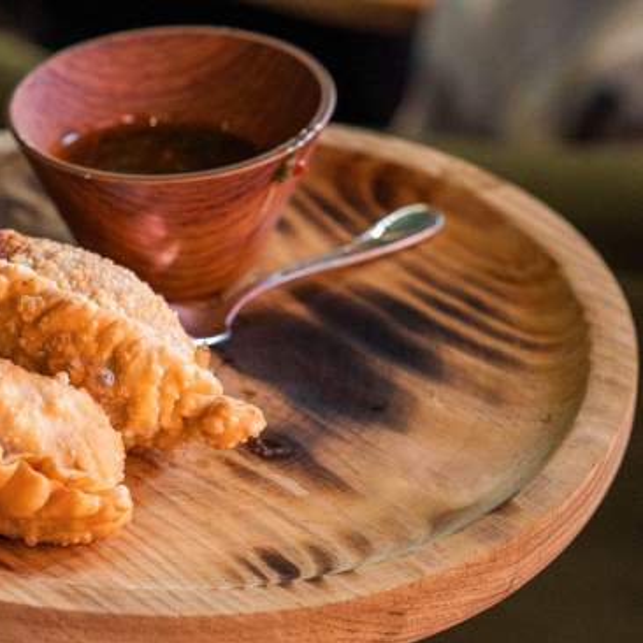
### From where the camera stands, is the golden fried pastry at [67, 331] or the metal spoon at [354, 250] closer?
The golden fried pastry.

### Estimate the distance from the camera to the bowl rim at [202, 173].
0.526 metres.

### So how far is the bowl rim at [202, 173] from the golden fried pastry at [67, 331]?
0.064 metres.

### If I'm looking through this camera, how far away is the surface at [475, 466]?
0.507 metres.

